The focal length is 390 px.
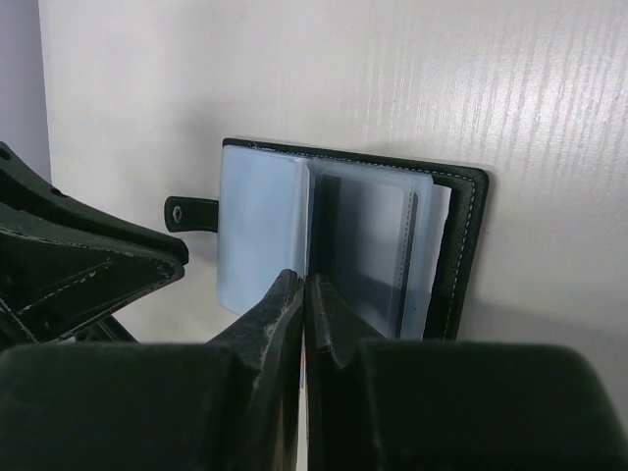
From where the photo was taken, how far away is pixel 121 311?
1.289ft

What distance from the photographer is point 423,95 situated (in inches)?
5.94

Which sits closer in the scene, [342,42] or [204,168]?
[342,42]

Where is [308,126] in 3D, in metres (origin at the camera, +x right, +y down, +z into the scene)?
(-0.002, -0.057, 0.192)

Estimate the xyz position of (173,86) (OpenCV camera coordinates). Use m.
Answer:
(-0.100, -0.109, 0.271)

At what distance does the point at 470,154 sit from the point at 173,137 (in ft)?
0.70

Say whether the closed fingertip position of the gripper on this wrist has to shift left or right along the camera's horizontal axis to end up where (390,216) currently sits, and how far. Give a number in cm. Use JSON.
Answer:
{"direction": "right", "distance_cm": 3.4}

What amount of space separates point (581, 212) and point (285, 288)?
97 millimetres

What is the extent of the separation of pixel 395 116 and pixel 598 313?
3.99 inches

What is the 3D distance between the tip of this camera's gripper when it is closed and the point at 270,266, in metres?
0.06

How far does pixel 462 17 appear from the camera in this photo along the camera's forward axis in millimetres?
137

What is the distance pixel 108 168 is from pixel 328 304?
34.2 centimetres

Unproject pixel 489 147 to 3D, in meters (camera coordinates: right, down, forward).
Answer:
(0.064, -0.033, 0.137)

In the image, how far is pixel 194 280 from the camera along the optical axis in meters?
0.28

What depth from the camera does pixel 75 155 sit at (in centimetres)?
43.1

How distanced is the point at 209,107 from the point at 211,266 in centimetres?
10.5

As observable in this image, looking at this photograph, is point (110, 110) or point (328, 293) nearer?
point (328, 293)

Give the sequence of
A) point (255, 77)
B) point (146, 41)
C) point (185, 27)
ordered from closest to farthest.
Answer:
point (255, 77), point (185, 27), point (146, 41)

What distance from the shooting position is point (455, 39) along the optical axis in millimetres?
140

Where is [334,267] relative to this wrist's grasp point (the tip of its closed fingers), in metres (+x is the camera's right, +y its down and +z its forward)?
(0.012, -0.006, 0.029)

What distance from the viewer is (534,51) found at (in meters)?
0.12

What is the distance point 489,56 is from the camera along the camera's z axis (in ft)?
0.44

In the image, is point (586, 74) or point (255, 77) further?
point (255, 77)

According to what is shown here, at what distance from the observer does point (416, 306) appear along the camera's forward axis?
15.1cm

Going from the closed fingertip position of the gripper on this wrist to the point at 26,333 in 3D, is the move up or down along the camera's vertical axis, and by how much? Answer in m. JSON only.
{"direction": "down", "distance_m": 0.027}

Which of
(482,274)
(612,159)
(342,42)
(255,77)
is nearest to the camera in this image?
(612,159)

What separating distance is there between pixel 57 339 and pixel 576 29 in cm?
25.4
